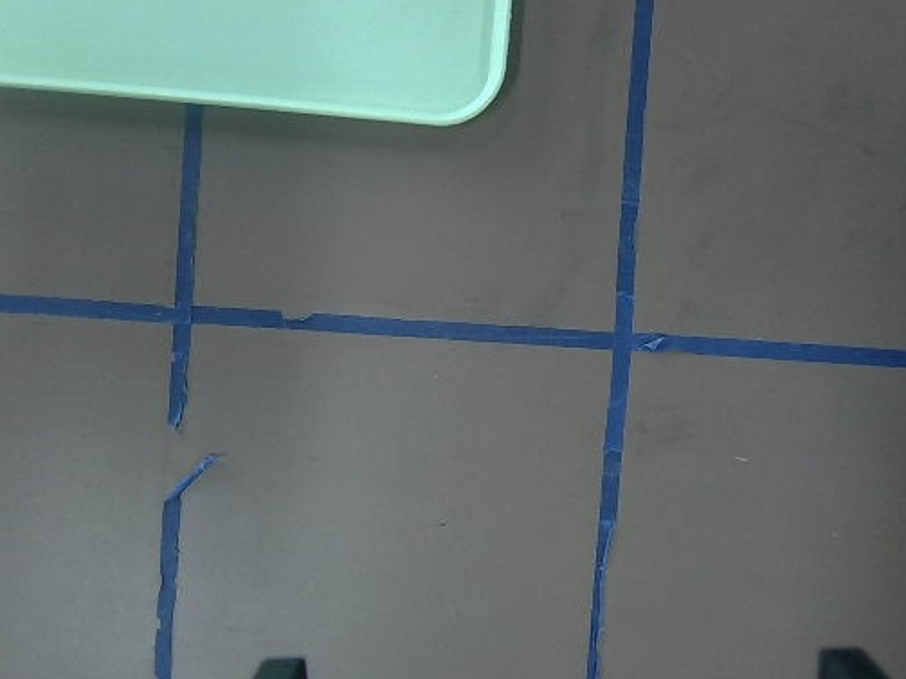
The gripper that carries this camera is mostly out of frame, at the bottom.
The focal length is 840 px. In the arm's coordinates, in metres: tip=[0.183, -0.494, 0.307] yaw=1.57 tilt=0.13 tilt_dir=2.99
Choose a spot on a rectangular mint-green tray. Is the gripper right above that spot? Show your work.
Rectangular mint-green tray: at (386, 27)
Spot straight below the gripper: (513, 488)
Gap right in the image ~ -0.062 m
Gap up in the image ~ 0.254 m
Image right, in the arm's axes = (cos(yaw), sin(yaw)) = (cos(1.57), sin(1.57)) = (0.001, 1.000)
Image up, in the arm's axes = (-sin(yaw), cos(yaw)) = (-1.000, 0.001)
Move = gap right * image right + gap up * image up = -0.062 * (0.001, 1.000) + 0.254 * (-1.000, 0.001) = (-0.254, -0.062) m
Goal = tip + move = (0.183, -0.494) + (-0.254, -0.062) = (-0.071, -0.556) m
Distance to move = sqrt((-0.254)**2 + (-0.062)**2) = 0.261 m
Lined up (within 0.02 m)? 0.261 >= 0.02, so no
